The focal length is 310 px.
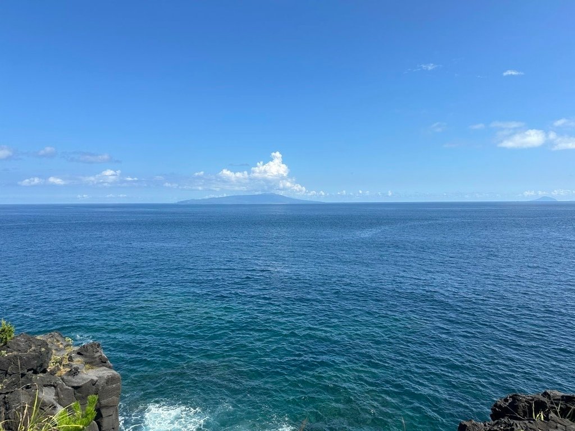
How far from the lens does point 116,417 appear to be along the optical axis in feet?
119

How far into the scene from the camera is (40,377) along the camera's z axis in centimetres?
3353

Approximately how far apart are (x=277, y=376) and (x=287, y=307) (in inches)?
990

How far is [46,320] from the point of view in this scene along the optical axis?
205 feet

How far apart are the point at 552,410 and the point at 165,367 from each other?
48521 mm

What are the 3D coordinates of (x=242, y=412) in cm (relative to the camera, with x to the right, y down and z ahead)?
(-577, 2545, 4003)

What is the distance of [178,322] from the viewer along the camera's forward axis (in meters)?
63.7

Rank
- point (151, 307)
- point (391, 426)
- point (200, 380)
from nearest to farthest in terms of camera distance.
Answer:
point (391, 426) → point (200, 380) → point (151, 307)

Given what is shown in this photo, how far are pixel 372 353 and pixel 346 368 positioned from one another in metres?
6.67

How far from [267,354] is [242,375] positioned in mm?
6509

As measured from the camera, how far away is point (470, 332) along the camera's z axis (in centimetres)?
5822

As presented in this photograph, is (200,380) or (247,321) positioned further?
(247,321)

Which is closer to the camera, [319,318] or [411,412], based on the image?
[411,412]

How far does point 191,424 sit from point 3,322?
2552cm

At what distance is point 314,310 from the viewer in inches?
2746

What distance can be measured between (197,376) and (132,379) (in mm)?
9485

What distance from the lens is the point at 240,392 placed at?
43.6m

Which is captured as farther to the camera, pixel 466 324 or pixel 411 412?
pixel 466 324

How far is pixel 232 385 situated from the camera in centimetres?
4509

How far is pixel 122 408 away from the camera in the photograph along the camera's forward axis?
40406mm

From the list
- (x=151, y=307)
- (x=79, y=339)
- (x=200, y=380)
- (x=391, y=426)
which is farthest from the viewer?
(x=151, y=307)

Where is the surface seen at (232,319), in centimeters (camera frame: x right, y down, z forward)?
(-1156, 2188, 6538)

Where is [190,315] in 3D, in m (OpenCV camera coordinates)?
(-21.08, 21.69, 67.38)
